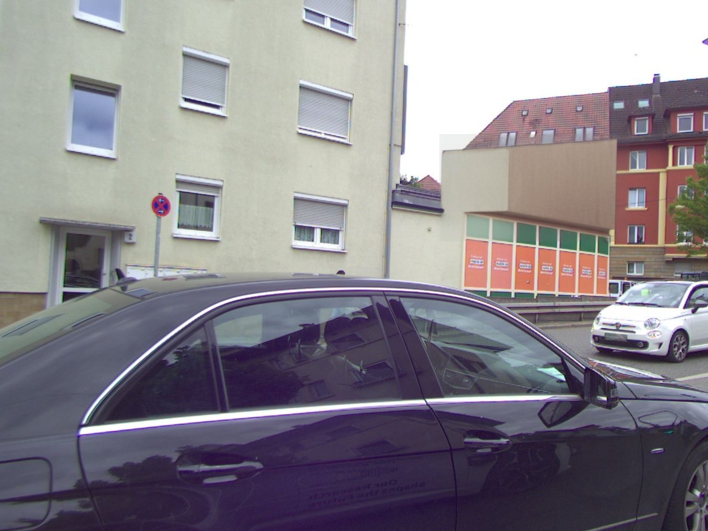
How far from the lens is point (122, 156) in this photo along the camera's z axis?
38.0ft

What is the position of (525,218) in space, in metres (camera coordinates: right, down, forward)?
(6.07, -1.59, 17.90)

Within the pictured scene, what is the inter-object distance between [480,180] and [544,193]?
6.36 metres

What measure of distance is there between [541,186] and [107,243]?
147 ft

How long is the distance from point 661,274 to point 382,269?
39.5 metres

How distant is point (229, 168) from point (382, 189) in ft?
14.7

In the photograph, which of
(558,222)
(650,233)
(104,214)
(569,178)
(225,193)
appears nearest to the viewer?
(104,214)

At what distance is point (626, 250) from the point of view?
150ft

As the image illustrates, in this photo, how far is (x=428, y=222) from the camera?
52.2ft

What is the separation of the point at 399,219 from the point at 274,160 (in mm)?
4179

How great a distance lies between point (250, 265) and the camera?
1301cm

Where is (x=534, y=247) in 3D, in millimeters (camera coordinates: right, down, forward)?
(6523, -613, 18225)

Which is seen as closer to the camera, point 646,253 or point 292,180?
point 292,180

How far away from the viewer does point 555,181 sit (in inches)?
1912

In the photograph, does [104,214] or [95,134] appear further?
[95,134]

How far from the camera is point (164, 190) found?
39.3 ft

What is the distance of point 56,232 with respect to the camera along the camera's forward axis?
11258 mm

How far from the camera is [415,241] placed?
51.3ft

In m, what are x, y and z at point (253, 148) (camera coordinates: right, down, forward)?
(-2.50, -2.81, 13.08)

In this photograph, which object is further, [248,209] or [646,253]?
[646,253]

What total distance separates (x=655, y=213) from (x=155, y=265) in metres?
46.1

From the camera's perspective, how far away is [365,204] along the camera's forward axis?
1471 cm

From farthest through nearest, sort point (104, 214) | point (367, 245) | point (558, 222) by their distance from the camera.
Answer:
point (558, 222), point (367, 245), point (104, 214)
